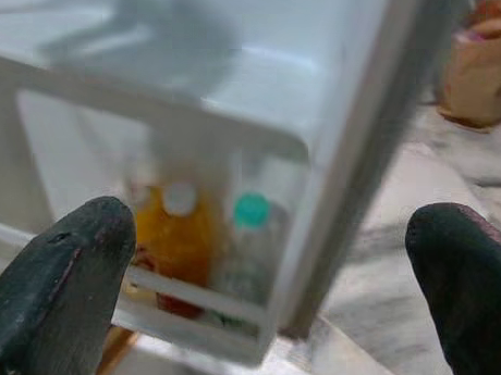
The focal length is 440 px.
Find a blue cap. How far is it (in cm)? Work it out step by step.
Pixel: (253, 208)
Edges: (234, 208), (269, 212)
Span in pixels = sqrt((269 - 234)^2 + (212 - 208)^2) = 35 px
Physical span ≈ 3.0 cm
Distance = focal length * physical span / span in pixels = 440 * 3.0 / 35 = 37.7 cm
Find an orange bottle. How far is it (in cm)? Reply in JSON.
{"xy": [174, 221], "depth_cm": 40.0}
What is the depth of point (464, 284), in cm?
7.9
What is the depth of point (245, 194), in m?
0.39
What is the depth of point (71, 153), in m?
0.43
